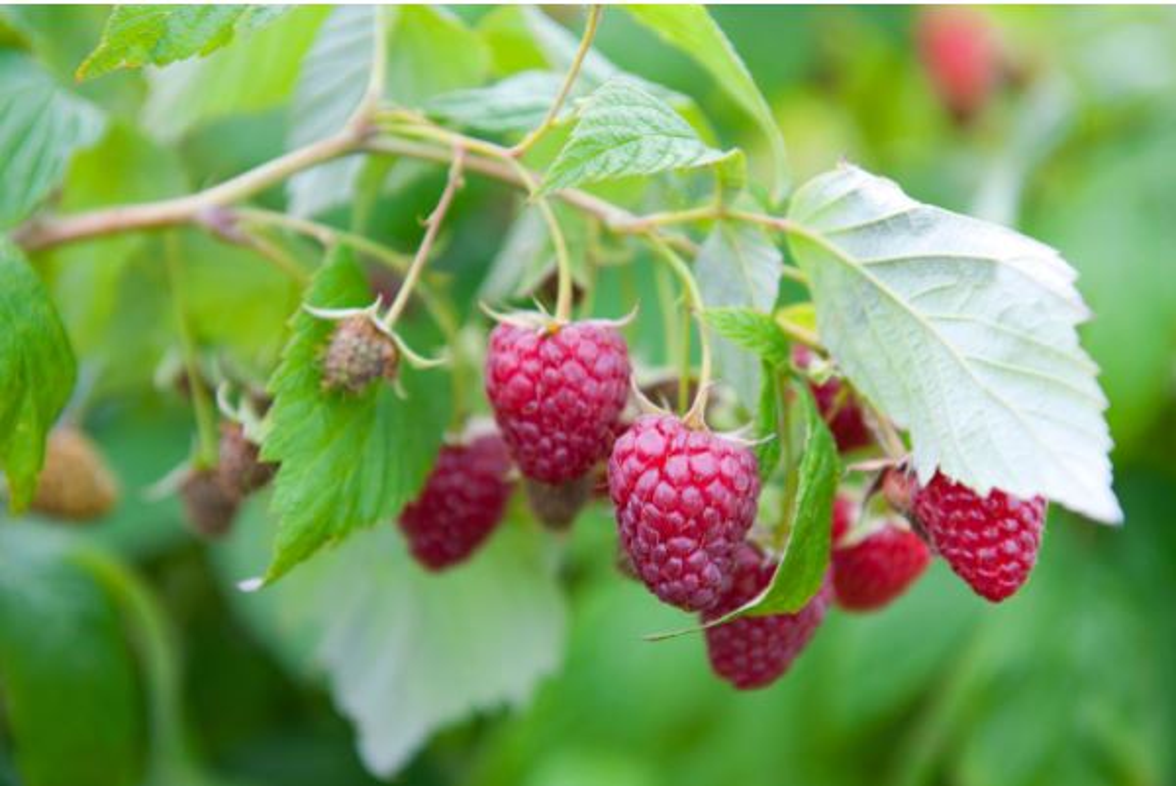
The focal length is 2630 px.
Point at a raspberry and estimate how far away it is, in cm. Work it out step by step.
Pixel: (681, 506)
Opposite edges: (667, 416), (698, 610)
Apparent size = √((698 - 667)² + (610 - 416)²) = 196 px
Real size ≈ 2.4 cm
Distance = focal length × real size / apparent size = 2630 × 2.4 / 196 = 32.2 cm
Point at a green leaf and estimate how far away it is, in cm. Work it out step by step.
Pixel: (959, 338)
Opposite edges: (810, 185), (1120, 518)
Apparent size = √((1120 - 810)² + (518 - 185)²) = 455 px
Real size ≈ 5.6 cm
Distance = focal length × real size / apparent size = 2630 × 5.6 / 455 = 32.4 cm
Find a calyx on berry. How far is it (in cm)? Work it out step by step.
Pixel: (363, 349)
Opposite edges: (302, 306), (441, 363)
Apparent size = √((441 - 302)² + (363 - 306)²) = 150 px
Real size ≈ 2.0 cm
Distance = focal length × real size / apparent size = 2630 × 2.0 / 150 = 35.1 cm
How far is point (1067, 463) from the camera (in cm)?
30.9
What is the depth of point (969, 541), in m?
0.327
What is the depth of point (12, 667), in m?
0.439
